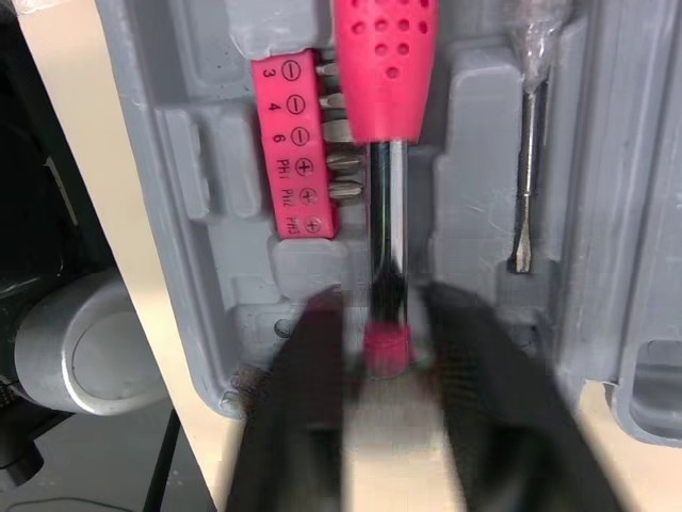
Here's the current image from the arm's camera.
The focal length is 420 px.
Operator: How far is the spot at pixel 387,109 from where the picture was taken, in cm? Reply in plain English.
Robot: The spot at pixel 387,109 sits 8.5 cm from the camera.
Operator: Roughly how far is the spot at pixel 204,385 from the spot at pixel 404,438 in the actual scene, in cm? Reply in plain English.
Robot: distance from the spot at pixel 204,385 to the spot at pixel 404,438 is roughly 7.7 cm
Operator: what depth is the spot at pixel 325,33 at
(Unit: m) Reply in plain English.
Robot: The distance from the camera to the spot at pixel 325,33 is 0.099 m.
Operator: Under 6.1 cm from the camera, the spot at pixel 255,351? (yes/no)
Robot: no
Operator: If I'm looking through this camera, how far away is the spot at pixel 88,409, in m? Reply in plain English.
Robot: The spot at pixel 88,409 appears at a camera distance of 0.245 m.
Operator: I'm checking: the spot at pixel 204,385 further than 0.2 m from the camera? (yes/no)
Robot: no
